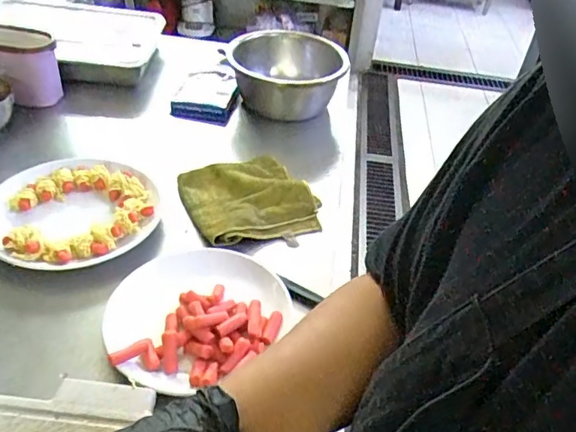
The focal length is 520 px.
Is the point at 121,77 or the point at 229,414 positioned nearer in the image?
the point at 229,414

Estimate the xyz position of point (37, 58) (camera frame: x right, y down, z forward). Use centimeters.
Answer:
(-51.9, -32.5, 110.9)

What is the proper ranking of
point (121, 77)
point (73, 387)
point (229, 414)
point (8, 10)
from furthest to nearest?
point (8, 10) → point (121, 77) → point (73, 387) → point (229, 414)

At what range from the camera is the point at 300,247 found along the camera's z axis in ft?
2.708

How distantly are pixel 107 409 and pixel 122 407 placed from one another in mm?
15

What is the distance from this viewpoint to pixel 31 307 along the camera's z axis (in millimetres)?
709

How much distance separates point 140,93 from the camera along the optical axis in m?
1.302

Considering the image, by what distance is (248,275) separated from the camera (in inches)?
29.70

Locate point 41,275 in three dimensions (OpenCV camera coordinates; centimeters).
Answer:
(-34.5, 8.3, 73.6)

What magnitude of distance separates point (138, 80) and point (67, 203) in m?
0.487

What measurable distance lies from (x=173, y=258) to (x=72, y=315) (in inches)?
5.98

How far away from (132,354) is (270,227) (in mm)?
302

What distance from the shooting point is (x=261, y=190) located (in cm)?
87.7

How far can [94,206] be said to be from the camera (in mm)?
864

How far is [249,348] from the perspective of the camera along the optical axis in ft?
2.072

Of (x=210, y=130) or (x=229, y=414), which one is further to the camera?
(x=210, y=130)

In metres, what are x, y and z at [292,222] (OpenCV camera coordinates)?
(0.007, 0.010, 0.844)

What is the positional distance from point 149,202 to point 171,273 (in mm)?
168

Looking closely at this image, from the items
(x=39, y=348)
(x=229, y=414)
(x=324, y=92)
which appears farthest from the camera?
(x=324, y=92)

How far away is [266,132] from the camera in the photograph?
3.566 feet

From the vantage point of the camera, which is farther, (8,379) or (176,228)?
(176,228)

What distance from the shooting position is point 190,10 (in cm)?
271.7

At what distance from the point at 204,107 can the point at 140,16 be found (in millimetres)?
384
